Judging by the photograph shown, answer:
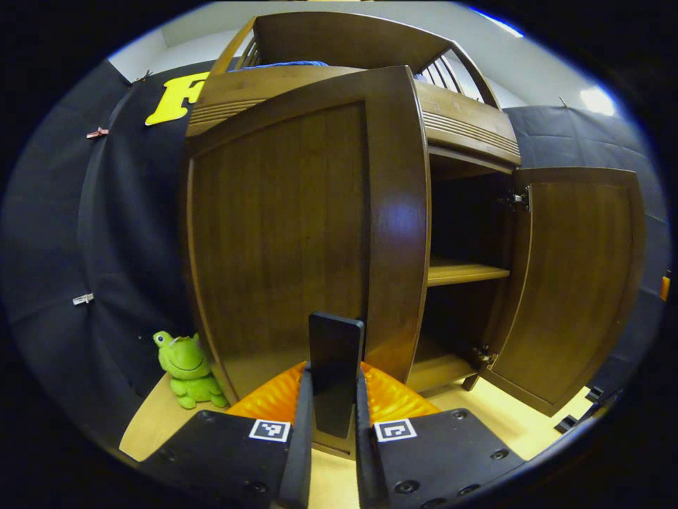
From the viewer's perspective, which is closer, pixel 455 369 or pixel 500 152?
pixel 500 152

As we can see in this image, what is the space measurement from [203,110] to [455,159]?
1.295 ft

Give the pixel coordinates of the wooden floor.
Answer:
(509, 424)

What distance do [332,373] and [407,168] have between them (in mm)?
145

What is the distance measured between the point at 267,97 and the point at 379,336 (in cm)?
35.1

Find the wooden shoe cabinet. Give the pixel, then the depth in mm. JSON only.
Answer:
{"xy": [460, 127], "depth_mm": 277}

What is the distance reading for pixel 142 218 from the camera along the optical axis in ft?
1.810

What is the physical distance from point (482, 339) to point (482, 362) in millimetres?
66

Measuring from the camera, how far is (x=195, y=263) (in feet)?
0.842

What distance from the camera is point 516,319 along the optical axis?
32.1 cm

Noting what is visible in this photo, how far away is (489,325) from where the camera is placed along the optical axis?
400 mm

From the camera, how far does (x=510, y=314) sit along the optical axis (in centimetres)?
33.9

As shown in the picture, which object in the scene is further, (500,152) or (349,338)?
(500,152)

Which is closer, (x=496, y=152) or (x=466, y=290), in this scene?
(x=496, y=152)

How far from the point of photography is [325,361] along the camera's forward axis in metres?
0.116

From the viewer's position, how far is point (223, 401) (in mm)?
396

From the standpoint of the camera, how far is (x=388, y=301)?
14.9cm

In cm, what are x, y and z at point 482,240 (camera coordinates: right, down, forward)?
(32.3, -3.7, 43.6)

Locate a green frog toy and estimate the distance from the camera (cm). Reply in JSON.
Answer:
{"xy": [188, 367], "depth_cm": 36.2}

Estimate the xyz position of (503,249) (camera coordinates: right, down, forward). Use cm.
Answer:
(33.1, -1.2, 36.5)
